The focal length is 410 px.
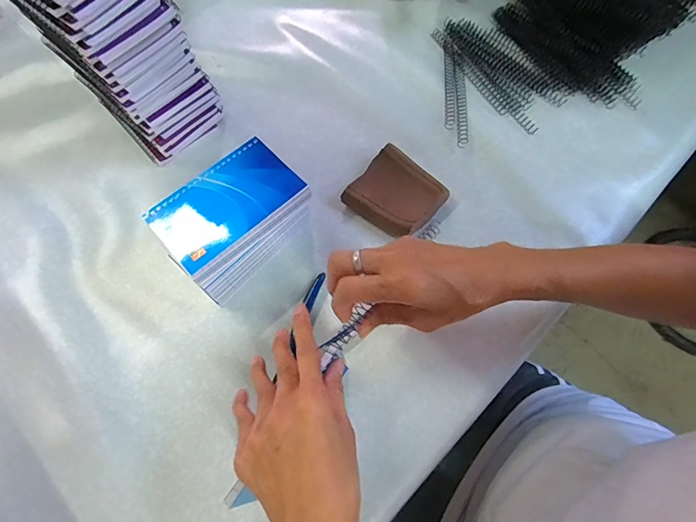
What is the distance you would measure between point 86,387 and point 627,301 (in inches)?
18.78

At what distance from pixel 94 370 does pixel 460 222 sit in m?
0.394

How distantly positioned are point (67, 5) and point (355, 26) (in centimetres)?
35.0

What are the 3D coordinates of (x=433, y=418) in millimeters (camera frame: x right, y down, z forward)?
(77, 142, 368)

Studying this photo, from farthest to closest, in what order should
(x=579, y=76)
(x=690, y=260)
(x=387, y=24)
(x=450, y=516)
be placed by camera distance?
(x=387, y=24)
(x=579, y=76)
(x=450, y=516)
(x=690, y=260)

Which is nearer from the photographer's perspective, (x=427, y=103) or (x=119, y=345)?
(x=119, y=345)

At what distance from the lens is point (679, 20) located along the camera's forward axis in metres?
0.527

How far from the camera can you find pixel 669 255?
0.330 m

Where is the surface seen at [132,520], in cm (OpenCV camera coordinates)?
(-17.7, 21.3, 33.9)

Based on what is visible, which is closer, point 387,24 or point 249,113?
point 249,113

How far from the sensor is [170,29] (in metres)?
0.394

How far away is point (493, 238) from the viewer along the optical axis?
16.97 inches

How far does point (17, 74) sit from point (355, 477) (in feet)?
2.108

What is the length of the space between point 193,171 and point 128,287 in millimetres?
149

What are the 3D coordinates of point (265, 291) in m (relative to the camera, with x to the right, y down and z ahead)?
(-0.084, 0.031, 0.418)

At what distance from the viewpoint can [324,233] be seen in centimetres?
44.4

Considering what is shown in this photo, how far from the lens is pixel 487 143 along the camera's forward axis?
47.5cm

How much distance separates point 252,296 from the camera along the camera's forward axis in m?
0.417

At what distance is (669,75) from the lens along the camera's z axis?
0.515 metres

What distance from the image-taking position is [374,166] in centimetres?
45.2

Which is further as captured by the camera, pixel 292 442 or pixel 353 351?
pixel 353 351

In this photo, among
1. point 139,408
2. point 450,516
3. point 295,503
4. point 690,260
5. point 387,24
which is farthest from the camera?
point 387,24

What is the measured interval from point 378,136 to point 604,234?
0.895 feet
